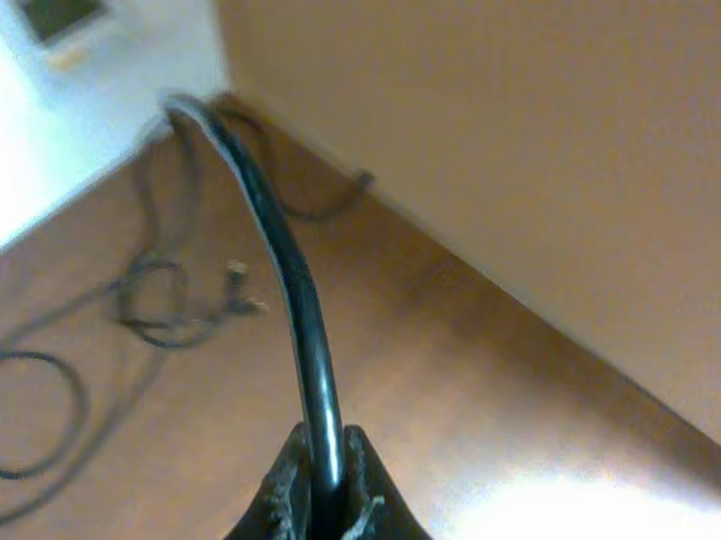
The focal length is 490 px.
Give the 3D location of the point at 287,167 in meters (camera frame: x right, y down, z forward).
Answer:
(-0.099, -0.139, 0.656)

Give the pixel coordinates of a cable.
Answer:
(293, 285)

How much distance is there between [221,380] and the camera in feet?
1.69

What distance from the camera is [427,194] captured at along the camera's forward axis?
589mm

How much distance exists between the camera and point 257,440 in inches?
19.27

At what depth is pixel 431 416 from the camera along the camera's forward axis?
521mm

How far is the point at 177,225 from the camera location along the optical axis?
1.953 feet

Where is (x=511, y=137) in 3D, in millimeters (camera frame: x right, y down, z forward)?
(135, -120, 447)

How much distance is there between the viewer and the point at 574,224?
0.47 m

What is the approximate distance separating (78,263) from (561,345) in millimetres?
573

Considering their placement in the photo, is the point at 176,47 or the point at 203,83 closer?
the point at 176,47

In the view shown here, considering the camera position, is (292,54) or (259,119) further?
(259,119)

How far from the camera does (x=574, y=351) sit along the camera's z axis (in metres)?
0.57

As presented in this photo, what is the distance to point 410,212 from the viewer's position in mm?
633

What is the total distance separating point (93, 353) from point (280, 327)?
0.20 m

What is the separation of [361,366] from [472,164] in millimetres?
244

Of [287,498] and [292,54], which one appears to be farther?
[292,54]

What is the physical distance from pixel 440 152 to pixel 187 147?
0.35 m
